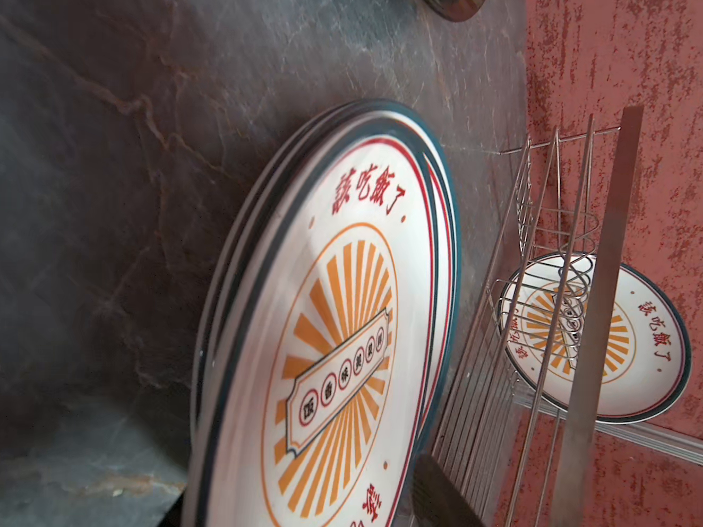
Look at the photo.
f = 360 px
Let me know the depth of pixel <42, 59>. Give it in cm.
7.8 cm
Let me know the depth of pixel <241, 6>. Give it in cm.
12.0 cm
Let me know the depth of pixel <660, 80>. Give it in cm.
43.5 cm
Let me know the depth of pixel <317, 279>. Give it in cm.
12.5 cm
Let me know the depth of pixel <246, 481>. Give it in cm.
9.3 cm
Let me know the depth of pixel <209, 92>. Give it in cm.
11.4 cm
